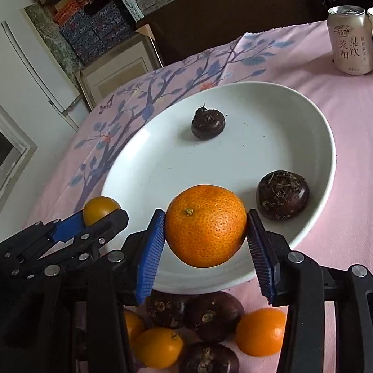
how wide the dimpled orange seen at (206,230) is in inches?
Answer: 1.6
